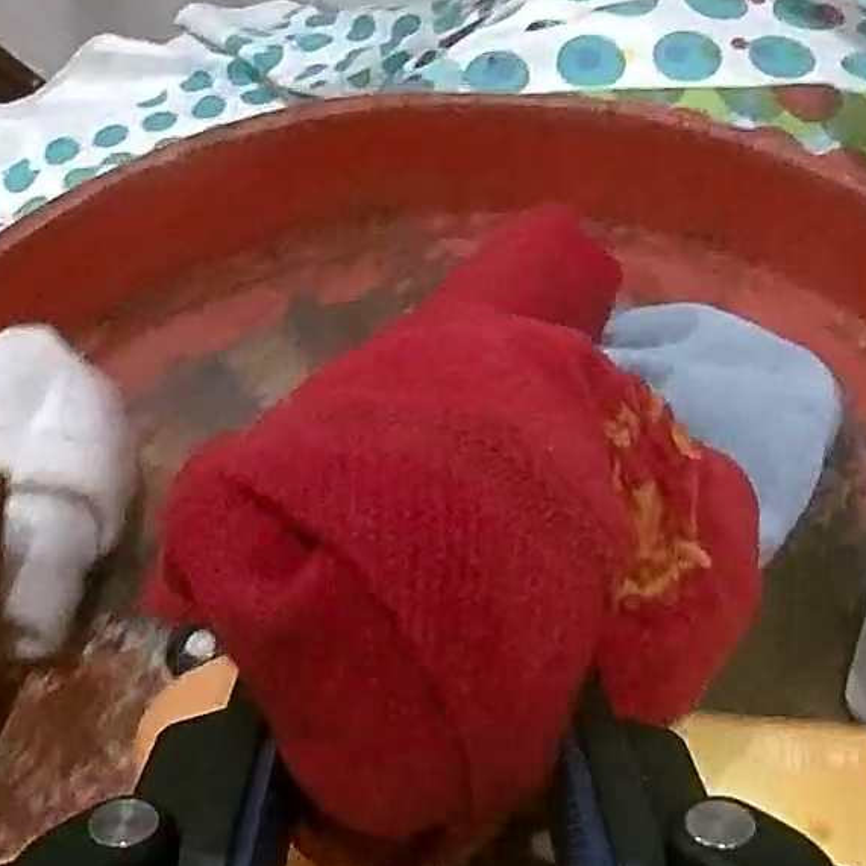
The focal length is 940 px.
Horizontally speaking, is the rolled red sock at x=454, y=580 between the pale blue sock at x=727, y=398 and the left edge of the image?
Yes.
If a printer prints this photo starting from its bottom edge, which of the rolled red sock at x=454, y=580 or the pale blue sock at x=727, y=398 gets printed first?
The rolled red sock.
To centre the pale blue sock at x=727, y=398 in the photo, should the camera be panned right or left?
Right.
Viewing this photo on a small screen that starts at the top and scrolls down, which of the rolled red sock at x=454, y=580 or the pale blue sock at x=727, y=398 comes into view last?
The rolled red sock.
